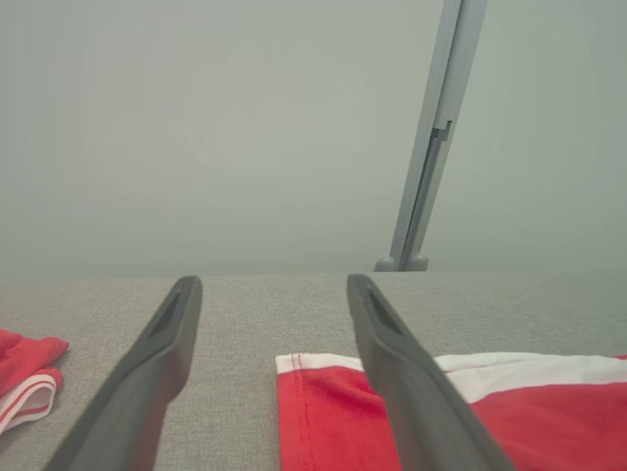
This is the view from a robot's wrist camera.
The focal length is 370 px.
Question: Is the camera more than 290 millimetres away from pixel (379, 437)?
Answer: no

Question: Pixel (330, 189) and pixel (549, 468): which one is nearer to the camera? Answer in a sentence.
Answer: Measured from the camera, the closer of pixel (330, 189) and pixel (549, 468) is pixel (549, 468).

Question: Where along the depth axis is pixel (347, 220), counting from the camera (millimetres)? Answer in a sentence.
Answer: Pixel (347, 220) has a depth from the camera of 700 millimetres.

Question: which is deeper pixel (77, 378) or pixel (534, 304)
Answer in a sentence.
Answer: Looking at pixel (77, 378) and pixel (534, 304), the one further back is pixel (534, 304).

